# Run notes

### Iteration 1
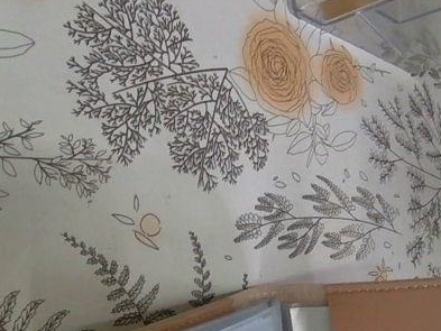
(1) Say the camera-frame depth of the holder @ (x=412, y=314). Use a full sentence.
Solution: The camera sees the holder @ (x=412, y=314) at a depth of 144 millimeters.
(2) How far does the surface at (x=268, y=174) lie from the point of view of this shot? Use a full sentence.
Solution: From where the picture was taken, the surface at (x=268, y=174) is about 175 millimeters away.
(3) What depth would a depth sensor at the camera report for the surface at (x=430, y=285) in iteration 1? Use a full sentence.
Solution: By my estimate, the surface at (x=430, y=285) in iteration 1 is 144 millimeters from the camera.

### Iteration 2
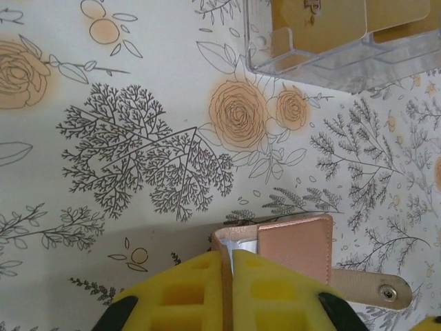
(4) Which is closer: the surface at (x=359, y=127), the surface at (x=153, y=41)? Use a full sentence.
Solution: Between the surface at (x=153, y=41) and the surface at (x=359, y=127), the nearer to the camera turns out to be the surface at (x=153, y=41).

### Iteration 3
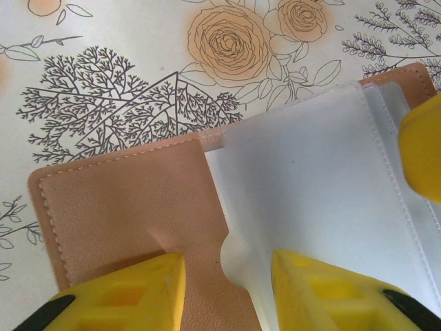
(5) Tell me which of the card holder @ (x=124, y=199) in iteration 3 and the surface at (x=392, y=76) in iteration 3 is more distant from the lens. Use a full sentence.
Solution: Given the card holder @ (x=124, y=199) in iteration 3 and the surface at (x=392, y=76) in iteration 3, the farther one from the lens is the surface at (x=392, y=76) in iteration 3.
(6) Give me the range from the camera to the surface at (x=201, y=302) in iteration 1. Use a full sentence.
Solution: Seen from the camera, the surface at (x=201, y=302) in iteration 1 lies at a depth of 145 millimeters.
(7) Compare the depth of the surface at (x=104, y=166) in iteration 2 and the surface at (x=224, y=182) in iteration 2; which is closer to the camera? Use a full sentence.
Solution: Between the surface at (x=224, y=182) in iteration 2 and the surface at (x=104, y=166) in iteration 2, the nearer to the camera turns out to be the surface at (x=104, y=166) in iteration 2.
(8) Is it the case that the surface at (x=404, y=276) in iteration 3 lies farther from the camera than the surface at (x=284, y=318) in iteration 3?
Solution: yes
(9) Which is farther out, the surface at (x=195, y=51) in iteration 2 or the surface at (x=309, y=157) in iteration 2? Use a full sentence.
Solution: Of the surface at (x=195, y=51) in iteration 2 and the surface at (x=309, y=157) in iteration 2, the one farther from the camera is the surface at (x=309, y=157) in iteration 2.
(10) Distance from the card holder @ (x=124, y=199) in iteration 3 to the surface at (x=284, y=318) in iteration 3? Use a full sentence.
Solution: The Euclidean distance from the surface at (x=284, y=318) in iteration 3 to the card holder @ (x=124, y=199) in iteration 3 measures 65 millimeters.
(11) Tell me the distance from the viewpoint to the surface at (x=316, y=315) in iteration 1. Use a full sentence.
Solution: From where the picture was taken, the surface at (x=316, y=315) in iteration 1 is about 150 millimeters away.
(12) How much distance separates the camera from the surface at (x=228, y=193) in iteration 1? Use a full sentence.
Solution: The surface at (x=228, y=193) in iteration 1 lies at roughly 160 millimeters from the camera.
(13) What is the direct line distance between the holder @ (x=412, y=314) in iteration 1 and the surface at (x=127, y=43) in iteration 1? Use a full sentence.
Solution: The holder @ (x=412, y=314) in iteration 1 and the surface at (x=127, y=43) in iteration 1 are 129 millimeters apart.
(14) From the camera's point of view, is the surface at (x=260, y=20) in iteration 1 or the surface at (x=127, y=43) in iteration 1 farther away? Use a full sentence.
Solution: Measured from the camera, the farther of the surface at (x=127, y=43) in iteration 1 and the surface at (x=260, y=20) in iteration 1 is the surface at (x=260, y=20) in iteration 1.
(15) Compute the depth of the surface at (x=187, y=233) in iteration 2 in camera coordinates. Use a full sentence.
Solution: The surface at (x=187, y=233) in iteration 2 lies at roughly 135 millimeters from the camera.
